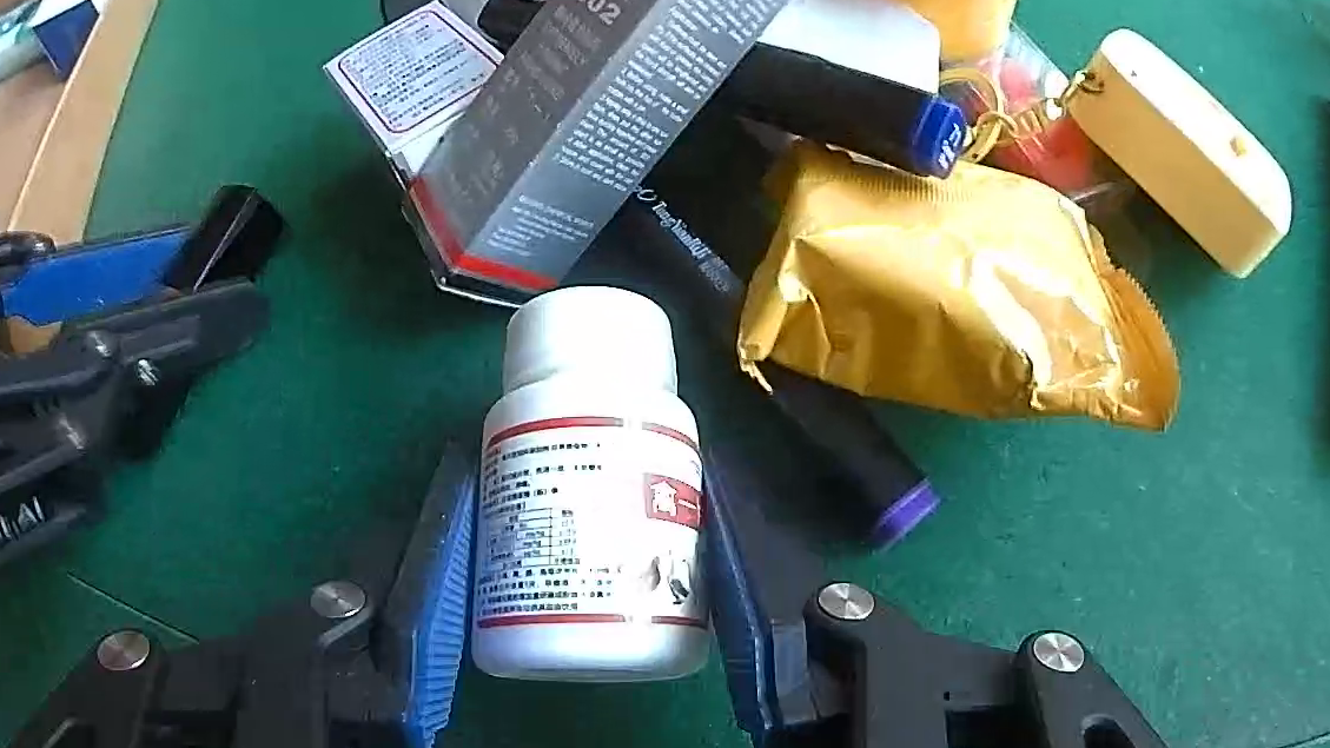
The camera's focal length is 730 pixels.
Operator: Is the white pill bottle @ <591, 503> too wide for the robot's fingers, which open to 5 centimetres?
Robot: no
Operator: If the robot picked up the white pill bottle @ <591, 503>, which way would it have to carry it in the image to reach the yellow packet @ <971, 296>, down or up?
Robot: up
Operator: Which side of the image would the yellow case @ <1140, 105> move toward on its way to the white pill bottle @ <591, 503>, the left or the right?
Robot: left
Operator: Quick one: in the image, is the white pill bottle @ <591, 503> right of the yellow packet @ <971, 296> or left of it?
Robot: left
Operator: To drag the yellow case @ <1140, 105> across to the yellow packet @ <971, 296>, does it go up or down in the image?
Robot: down
